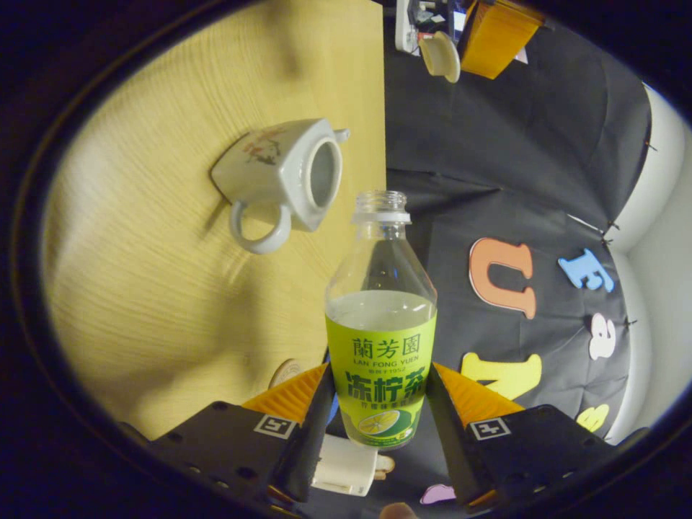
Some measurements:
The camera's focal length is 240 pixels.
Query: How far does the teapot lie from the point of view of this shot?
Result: 10.6 centimetres
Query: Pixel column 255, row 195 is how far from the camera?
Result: 12.2 centimetres
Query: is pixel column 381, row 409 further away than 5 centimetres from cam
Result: yes
